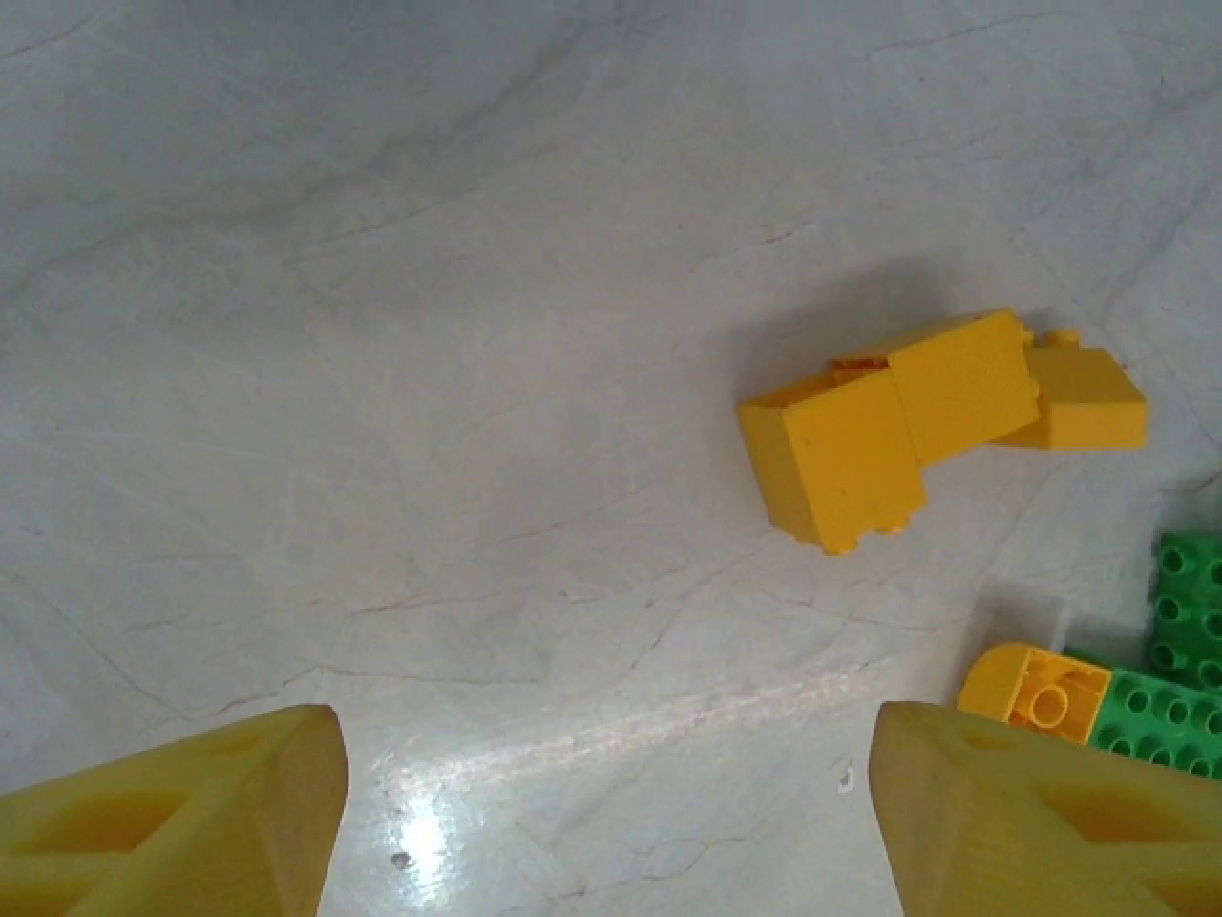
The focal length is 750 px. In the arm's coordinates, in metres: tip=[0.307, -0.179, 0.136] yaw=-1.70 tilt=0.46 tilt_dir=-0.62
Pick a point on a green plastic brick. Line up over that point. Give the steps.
Green plastic brick: pixel (1186, 644)
Where the gripper would land: (507, 567)
Error right in the image ≈ 0.218 m
Error up in the image ≈ -0.034 m
Image right, in the arm's axes = (cos(yaw), sin(yaw)) = (cos(-1.70), sin(-1.70)) = (-0.129, -0.992)
Image up, in the arm's axes = (-sin(yaw), cos(yaw)) = (0.992, -0.129)
Move = error right × image right + error up × image up = 0.218 × (-0.129, -0.992) + (-0.034) × (0.992, -0.129) = (-0.062, -0.212) m
Goal = tip + move = (0.307, -0.179) + (-0.062, -0.212) = (0.245, -0.391) m
Length of the move = √((-0.062)² + (-0.212)²) = 0.221 m
Lined up before moving (within 0.02 m)? 0.221 ≥ 0.02, so no
